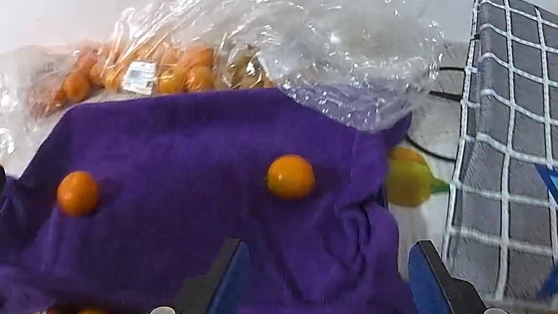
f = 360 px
Q: 0.06 m wide hole, the orange at (x=290, y=177) pass or not
A: Yes.
Q: How much distance separates the camera from the grey checked cushion? (Unit: meters) Answer in a sentence.
A: Judging by eye, the grey checked cushion is 0.276 m from the camera.
Q: Work out which of the purple towel at (x=178, y=166) and the orange at (x=290, y=177) is closer to the camera. Answer in a sentence.
A: Weighing the purple towel at (x=178, y=166) against the orange at (x=290, y=177) for camera distance, the nearer is the orange.
